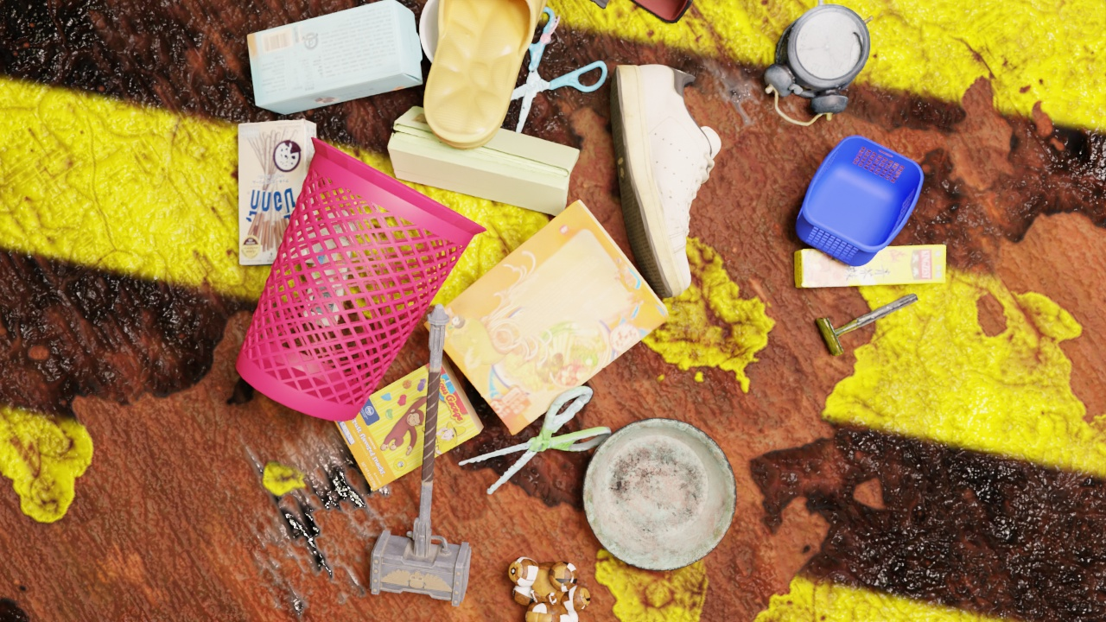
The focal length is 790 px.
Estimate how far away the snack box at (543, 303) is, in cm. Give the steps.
Edges: (470, 382), (627, 257)
True size ≈ 20.2 cm
Size in pixels = √((627 − 470)² + (382 − 257)²) = 201 px
Depth = focal length × true size / size in pixels = 790 × 20.2 / 201 = 79.4 cm
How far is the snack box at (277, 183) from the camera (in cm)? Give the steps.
Edges: (269, 121), (269, 265)
True size ≈ 15.1 cm
Size in pixels = 265 − 121 = 144 px
Depth = focal length × true size / size in pixels = 790 × 15.1 / 144 = 82.8 cm
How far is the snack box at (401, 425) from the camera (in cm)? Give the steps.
Edges: (351, 454), (465, 392)
True size ≈ 13.6 cm
Size in pixels = √((465 − 351)² + (454 − 392)²) = 130 px
Depth = focal length × true size / size in pixels = 790 × 13.6 / 130 = 82.6 cm
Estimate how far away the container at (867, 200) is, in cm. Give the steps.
Edges: (884, 146), (830, 256)
True size ≈ 12.2 cm
Size in pixels = √((884 − 830)² + (256 − 146)²) = 123 px
Depth = focal length × true size / size in pixels = 790 × 12.2 / 123 = 78.4 cm
